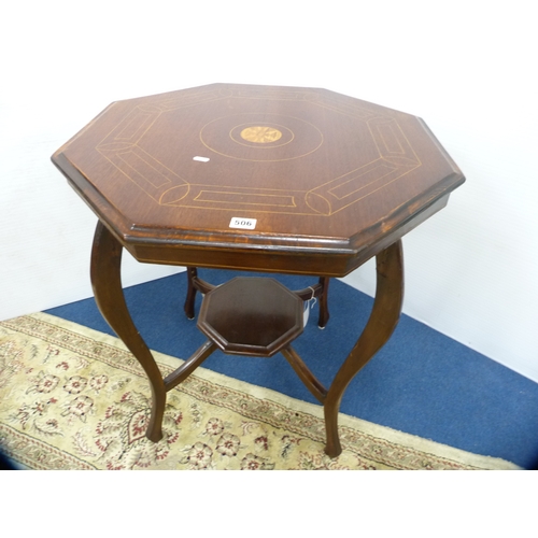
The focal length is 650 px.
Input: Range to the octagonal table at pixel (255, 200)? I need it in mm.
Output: 1026
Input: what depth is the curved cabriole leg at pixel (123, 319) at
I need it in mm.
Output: 1224
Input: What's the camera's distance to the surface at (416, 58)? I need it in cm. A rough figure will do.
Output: 148
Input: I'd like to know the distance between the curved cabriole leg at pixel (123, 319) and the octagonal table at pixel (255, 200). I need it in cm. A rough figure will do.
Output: 38
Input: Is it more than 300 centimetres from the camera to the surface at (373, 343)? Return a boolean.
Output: false
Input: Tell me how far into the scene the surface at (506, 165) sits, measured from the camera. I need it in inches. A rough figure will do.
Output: 57
